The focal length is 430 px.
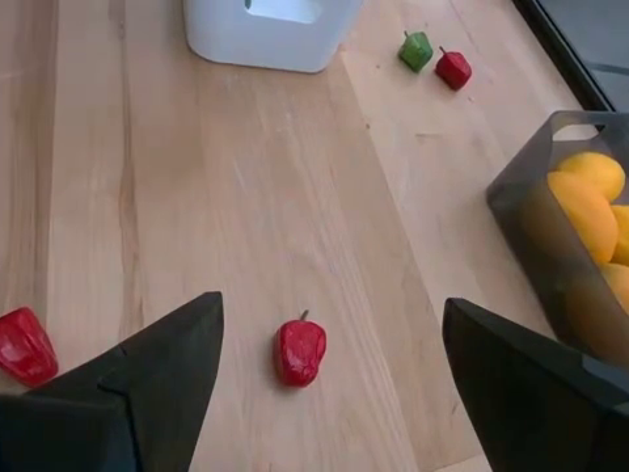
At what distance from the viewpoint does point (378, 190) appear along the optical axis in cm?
33.5

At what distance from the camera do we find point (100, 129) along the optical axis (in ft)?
0.914

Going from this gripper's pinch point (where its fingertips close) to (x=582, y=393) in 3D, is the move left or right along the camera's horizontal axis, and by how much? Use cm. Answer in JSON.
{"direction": "right", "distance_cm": 3.3}

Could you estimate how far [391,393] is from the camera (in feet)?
0.845

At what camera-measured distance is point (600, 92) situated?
49.5cm

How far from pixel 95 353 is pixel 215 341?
0.505ft

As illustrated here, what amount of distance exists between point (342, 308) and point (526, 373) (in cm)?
20.1

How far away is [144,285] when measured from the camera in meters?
0.239

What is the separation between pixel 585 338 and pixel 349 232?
0.595 feet

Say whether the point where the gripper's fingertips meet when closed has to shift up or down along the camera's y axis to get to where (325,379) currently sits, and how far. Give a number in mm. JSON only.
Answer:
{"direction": "down", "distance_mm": 65}

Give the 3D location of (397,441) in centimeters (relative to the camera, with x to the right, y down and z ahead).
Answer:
(4.8, 11.9, 24.5)

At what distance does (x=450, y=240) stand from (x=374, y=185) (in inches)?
2.88

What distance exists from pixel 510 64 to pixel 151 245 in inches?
18.06

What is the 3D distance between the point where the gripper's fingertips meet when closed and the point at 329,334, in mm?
159

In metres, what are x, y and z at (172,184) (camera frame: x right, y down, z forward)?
(-0.094, -0.034, 0.276)

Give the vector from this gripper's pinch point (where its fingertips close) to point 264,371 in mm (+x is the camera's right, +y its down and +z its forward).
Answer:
(-35, 58, 129)

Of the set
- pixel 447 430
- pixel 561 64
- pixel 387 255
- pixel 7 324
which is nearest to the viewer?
pixel 7 324

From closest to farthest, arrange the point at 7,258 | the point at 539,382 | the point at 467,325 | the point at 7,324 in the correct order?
the point at 539,382
the point at 467,325
the point at 7,324
the point at 7,258

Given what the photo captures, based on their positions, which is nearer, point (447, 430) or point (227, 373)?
point (227, 373)

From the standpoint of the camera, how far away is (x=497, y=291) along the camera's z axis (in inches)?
12.77

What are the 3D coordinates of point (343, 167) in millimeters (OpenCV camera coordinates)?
(23, -54, 334)

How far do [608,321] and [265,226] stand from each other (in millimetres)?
235

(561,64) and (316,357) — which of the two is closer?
(316,357)

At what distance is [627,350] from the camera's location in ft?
0.917

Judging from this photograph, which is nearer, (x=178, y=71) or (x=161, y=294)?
(x=161, y=294)

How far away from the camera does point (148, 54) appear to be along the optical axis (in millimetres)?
325

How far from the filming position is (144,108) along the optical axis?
299 millimetres
